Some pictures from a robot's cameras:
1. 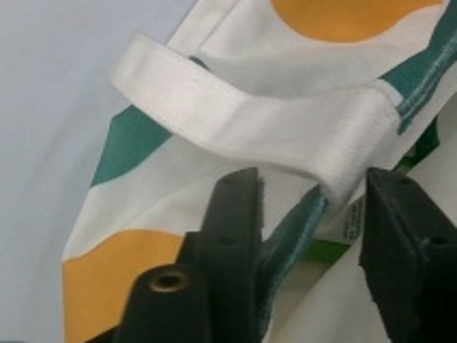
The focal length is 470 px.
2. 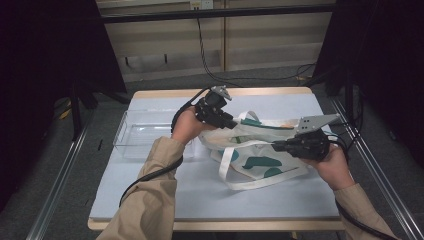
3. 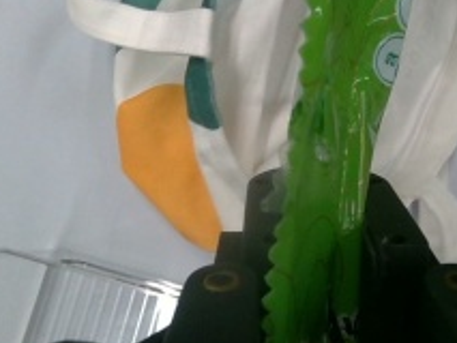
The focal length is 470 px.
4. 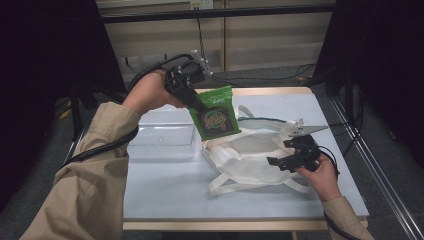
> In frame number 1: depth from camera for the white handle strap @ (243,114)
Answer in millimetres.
Around 148 millimeters
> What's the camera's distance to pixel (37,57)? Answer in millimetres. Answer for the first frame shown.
Around 312 millimeters
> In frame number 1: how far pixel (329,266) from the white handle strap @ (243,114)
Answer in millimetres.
Around 117 millimeters
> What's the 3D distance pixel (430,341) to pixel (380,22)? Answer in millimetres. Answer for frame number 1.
Around 249 millimeters
